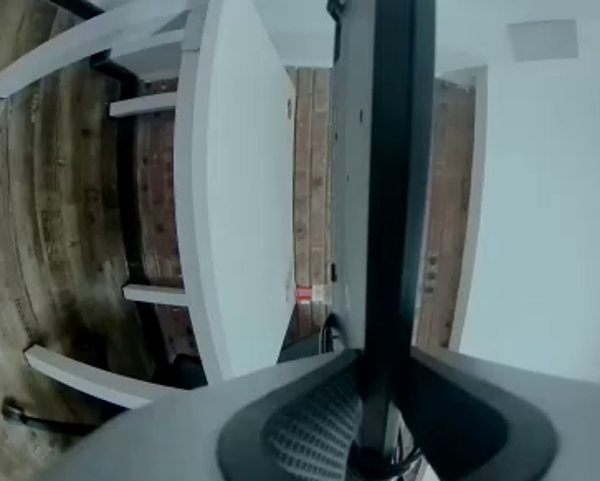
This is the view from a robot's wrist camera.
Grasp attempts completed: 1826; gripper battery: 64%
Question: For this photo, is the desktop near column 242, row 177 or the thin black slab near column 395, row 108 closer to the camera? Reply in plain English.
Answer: Of the desktop near column 242, row 177 and the thin black slab near column 395, row 108, the camera is closer to the thin black slab.

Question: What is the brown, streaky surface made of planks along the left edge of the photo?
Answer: A wooden floor

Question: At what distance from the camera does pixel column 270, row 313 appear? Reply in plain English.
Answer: From the lens, pixel column 270, row 313 is about 68.8 cm away.

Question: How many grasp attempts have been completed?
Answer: The number of grasp attempts completed is 1826.

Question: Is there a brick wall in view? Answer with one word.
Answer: Yes

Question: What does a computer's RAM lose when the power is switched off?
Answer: It loses the data it was temporarily storing.

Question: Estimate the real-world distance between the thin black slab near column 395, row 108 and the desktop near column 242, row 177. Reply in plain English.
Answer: A string stretched from the thin black slab near column 395, row 108 to the desktop near column 242, row 177 would measure 44.4 cm.

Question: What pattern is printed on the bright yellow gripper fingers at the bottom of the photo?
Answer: The gripper fingers are black, not bright yellow.

